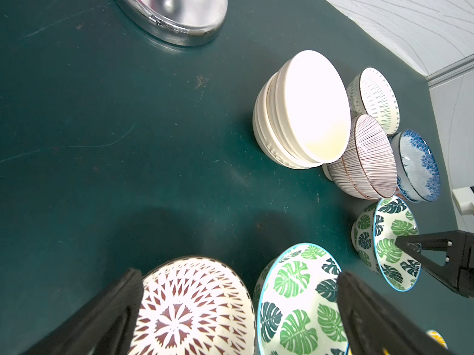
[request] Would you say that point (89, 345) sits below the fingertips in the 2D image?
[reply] yes
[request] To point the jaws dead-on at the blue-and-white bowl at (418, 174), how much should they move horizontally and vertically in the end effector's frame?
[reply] 31.8cm right, then 8.6cm down
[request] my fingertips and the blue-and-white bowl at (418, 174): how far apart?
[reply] about 41.8cm
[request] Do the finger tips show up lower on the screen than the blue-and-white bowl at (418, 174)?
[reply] yes
